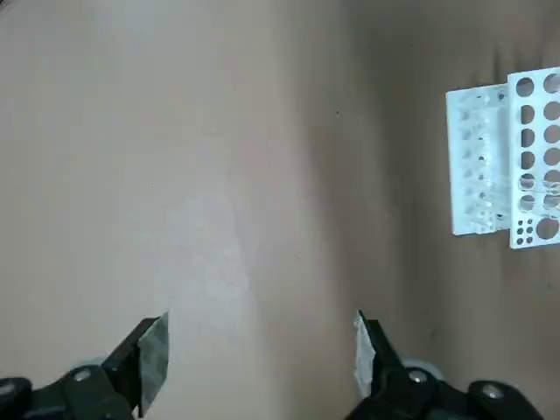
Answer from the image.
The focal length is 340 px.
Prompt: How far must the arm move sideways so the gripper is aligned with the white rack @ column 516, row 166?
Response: right: 30.5 centimeters

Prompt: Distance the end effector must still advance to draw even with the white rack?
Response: 29.3 centimeters

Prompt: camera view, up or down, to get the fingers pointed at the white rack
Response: up

